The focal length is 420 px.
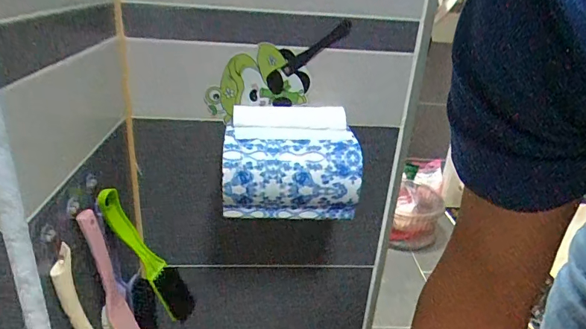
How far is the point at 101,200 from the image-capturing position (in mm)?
543

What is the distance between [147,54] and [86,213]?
30.4cm

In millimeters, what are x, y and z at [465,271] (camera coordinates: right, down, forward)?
(160, 99, 386)

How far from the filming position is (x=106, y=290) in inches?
21.04

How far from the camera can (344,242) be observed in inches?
33.45

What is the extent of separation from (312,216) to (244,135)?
0.553 ft

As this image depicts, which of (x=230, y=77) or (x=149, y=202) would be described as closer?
(x=230, y=77)

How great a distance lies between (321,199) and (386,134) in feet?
0.638

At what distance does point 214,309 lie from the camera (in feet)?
2.853

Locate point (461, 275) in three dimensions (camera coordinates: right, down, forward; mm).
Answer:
(157, 104, 386)

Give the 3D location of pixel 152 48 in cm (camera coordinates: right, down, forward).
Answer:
(-23.0, -18.9, 67.8)

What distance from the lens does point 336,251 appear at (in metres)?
0.854

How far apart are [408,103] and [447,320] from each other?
0.428 meters

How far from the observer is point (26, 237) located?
0.380 m

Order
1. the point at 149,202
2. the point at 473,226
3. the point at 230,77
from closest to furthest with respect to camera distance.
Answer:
the point at 473,226, the point at 230,77, the point at 149,202

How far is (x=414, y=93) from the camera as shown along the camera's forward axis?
736 mm

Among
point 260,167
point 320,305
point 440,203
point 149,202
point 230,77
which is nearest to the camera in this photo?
point 260,167

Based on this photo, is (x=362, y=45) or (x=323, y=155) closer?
(x=323, y=155)

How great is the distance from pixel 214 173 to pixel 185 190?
68mm

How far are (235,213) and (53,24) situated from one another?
14.52 inches

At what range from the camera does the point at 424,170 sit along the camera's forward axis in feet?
7.661

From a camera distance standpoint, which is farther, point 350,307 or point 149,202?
point 350,307

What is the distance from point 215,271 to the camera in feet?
2.701
